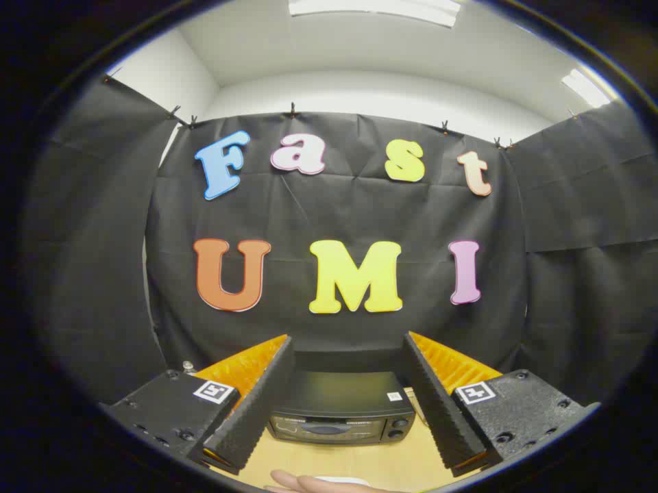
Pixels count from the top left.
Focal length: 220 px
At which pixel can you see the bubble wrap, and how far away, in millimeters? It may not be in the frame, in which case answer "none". none
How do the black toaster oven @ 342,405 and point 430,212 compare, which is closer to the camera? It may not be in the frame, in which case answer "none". The black toaster oven @ 342,405.
